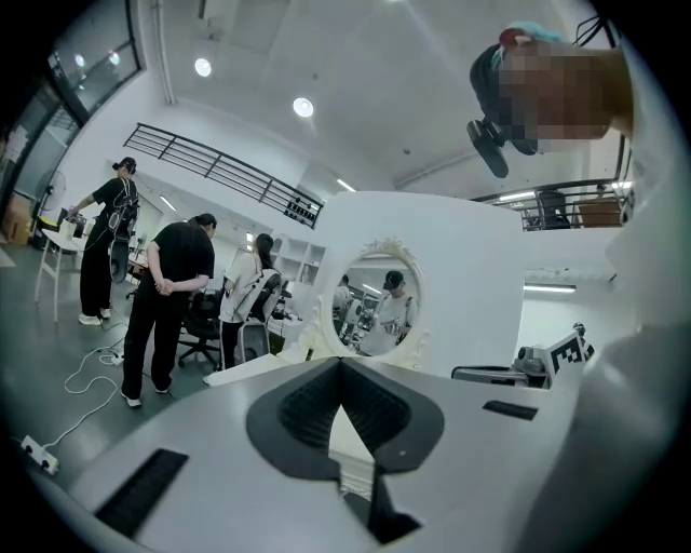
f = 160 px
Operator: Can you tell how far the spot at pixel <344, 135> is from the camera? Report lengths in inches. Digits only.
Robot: 141.1
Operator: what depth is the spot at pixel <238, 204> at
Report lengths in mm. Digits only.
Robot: 3182
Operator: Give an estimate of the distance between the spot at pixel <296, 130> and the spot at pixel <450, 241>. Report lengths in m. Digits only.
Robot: 4.791
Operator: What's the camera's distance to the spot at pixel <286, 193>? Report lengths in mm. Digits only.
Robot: 3790
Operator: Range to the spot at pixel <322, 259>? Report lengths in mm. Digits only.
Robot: 2328
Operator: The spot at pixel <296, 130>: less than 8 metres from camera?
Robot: Yes.
